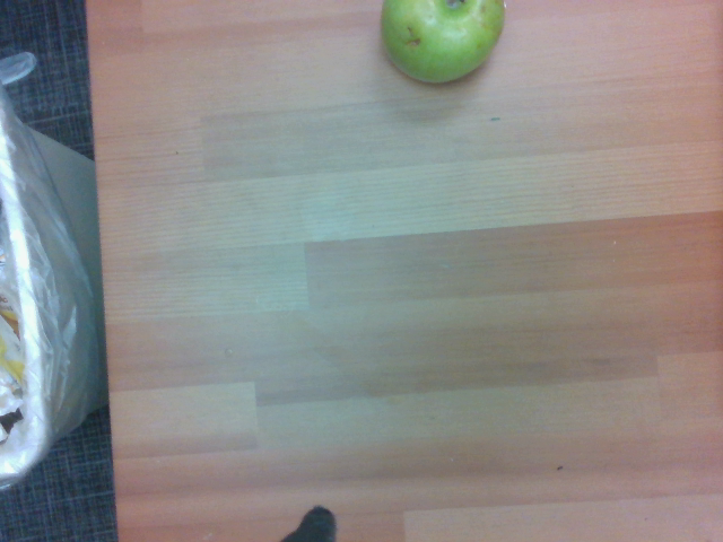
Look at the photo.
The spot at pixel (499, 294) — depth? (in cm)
The camera is 42.9 cm from the spot at pixel (499, 294).
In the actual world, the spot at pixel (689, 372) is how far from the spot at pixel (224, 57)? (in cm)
roughly 35.1 cm
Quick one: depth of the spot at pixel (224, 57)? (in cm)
The depth is 43.9 cm.
